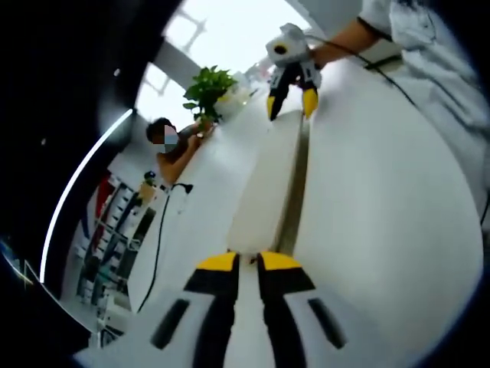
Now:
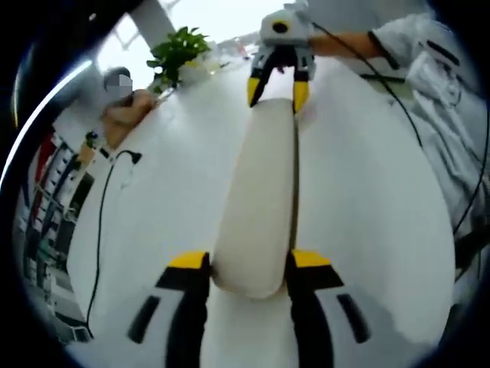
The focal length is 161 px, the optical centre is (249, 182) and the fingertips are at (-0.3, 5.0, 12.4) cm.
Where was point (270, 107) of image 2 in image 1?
[286, 119]
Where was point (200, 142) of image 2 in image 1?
[240, 165]
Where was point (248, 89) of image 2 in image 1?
[268, 108]
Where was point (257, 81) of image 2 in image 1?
[273, 99]
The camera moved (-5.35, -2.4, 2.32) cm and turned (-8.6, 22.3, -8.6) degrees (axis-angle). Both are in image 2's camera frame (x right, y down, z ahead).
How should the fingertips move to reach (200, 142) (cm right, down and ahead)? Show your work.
Match in image 1: (240, 165)
Lens distortion: too large to triangulate
Depth ≈ 27.7 cm
Right of the camera ≈ -8.8 cm
Down from the camera ≈ -7.3 cm
From the fingertips = (right, down, depth) − fingertips = (-8.8, -7.3, 27.7) − (-0.3, 5.0, 12.4) = (-8.5, -12.3, 15.3) cm
Between the fingers? no
